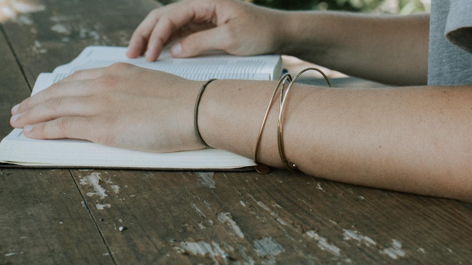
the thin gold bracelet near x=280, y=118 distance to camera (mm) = 779
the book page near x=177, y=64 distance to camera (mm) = 997
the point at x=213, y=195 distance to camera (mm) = 773
